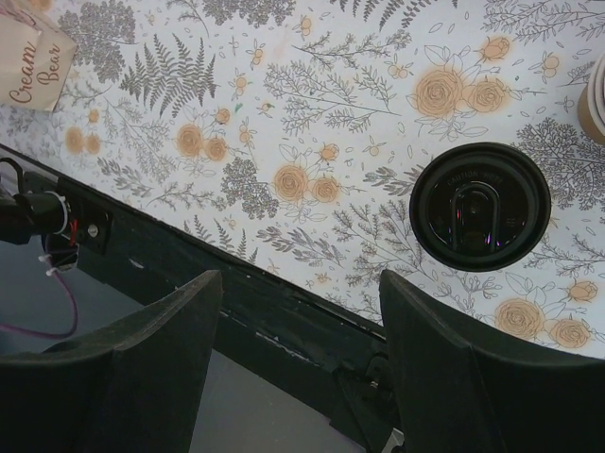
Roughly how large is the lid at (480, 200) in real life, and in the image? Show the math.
Real size ≈ 8.5 cm
Endpoints: (480, 142), (480, 271)
Size in the image = 271 - 142 = 129 px
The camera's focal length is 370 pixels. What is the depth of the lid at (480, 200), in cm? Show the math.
Distance = focal length * real size / size in the image = 370 * 8.5 / 129 = 24.4 cm
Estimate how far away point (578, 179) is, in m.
0.305
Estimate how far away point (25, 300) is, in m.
0.648
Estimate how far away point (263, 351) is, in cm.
45.5
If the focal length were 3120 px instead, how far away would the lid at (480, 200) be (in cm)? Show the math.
Distance = focal length * real size / size in the image = 3120 * 8.5 / 129 = 205.6 cm
